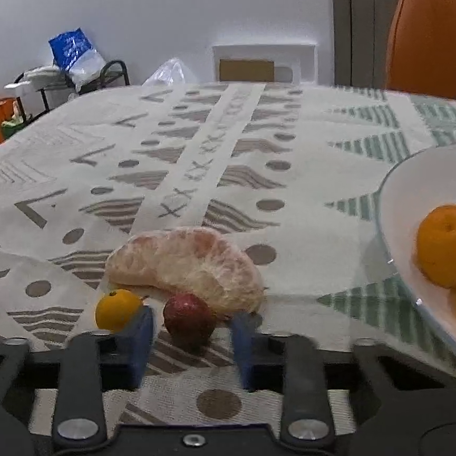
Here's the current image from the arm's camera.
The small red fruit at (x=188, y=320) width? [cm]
2.5 centimeters
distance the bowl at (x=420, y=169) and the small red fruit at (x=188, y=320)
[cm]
16.6 centimeters
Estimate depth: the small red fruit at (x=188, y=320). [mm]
169 millimeters
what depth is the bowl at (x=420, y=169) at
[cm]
21.2 centimeters
